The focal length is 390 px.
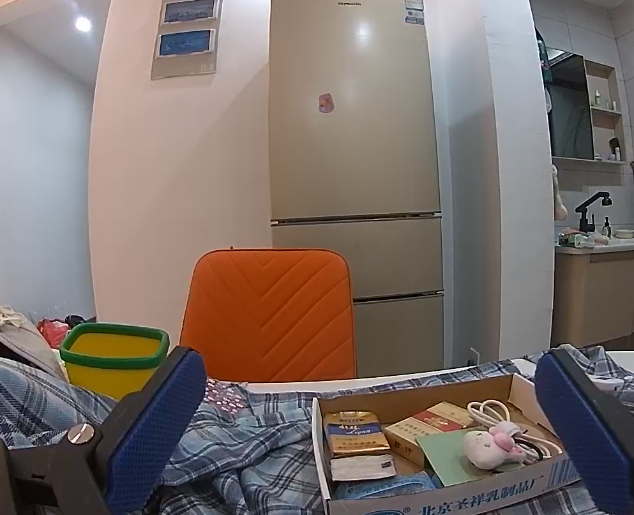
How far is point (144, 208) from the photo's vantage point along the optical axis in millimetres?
1645

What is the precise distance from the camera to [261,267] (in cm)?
77.2

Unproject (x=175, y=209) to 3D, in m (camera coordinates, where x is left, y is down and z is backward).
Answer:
(0.627, -0.203, -1.649)

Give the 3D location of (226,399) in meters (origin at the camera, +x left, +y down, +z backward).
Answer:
(0.115, 0.177, -0.459)

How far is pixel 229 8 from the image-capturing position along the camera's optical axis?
1565 mm

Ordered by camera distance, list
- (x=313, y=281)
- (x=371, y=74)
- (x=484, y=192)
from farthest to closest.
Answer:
(x=484, y=192) > (x=371, y=74) > (x=313, y=281)

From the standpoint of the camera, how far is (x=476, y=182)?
4.693ft

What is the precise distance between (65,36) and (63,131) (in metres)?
0.87

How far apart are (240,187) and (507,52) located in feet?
4.01

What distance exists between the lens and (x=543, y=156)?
1.24 metres

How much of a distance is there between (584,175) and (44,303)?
383.7 cm

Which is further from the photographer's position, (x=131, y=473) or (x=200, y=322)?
(x=200, y=322)

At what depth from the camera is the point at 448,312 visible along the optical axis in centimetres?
173.8

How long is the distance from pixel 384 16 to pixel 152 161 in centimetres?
114.8

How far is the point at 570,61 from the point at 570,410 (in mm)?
2228

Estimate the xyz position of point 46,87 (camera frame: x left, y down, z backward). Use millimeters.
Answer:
(2308, -1333, -2458)

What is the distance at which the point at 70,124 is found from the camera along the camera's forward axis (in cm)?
281.6

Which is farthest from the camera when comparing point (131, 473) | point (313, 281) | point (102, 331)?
point (313, 281)

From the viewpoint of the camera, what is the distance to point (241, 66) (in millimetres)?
1596

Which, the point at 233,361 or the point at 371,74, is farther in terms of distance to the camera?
the point at 371,74

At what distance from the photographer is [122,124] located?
1602mm

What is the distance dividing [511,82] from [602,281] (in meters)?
0.87

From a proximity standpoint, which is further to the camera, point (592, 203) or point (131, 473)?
point (592, 203)
